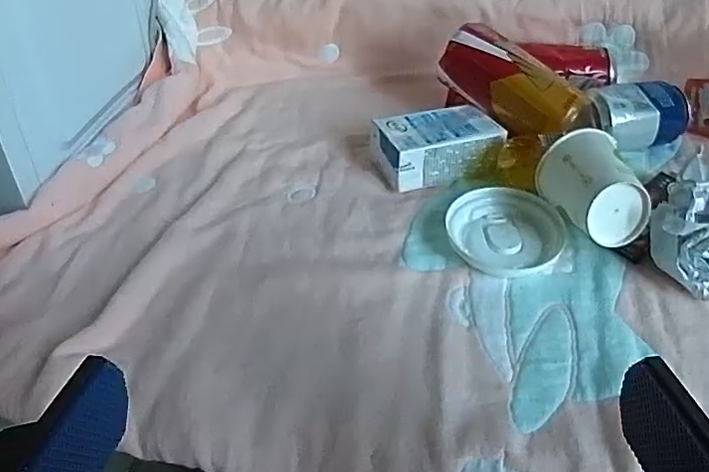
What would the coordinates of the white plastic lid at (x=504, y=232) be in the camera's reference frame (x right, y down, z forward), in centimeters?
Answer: 10.2, 3.2, 47.2
